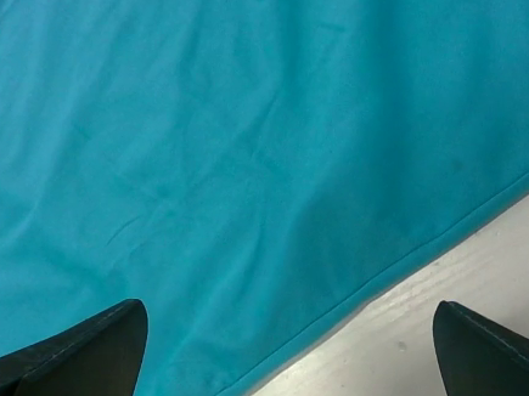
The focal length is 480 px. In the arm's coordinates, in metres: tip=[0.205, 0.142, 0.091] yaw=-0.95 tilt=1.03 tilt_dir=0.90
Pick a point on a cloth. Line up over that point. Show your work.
Cloth: pixel (235, 143)
Spot straight below the gripper: (363, 302)
Error right in the picture ≈ -0.073 m
Error up in the picture ≈ 0.089 m
Picture right, in the arm's axes = (cos(yaw), sin(yaw)) = (cos(-0.95), sin(-0.95)) = (0.582, -0.813)
Picture up, in the arm's axes = (-sin(yaw), cos(yaw)) = (0.813, 0.582)
Move = error right * picture right + error up * picture up = -0.073 * (0.582, -0.813) + 0.089 * (0.813, 0.582) = (0.030, 0.111) m
Target = tip + move = (0.205, 0.142) + (0.030, 0.111) = (0.235, 0.253) m
Distance to move = sqrt(0.030^2 + 0.111^2) = 0.115 m
Already lined up (within 0.02 m)? 0.115 >= 0.02, so no
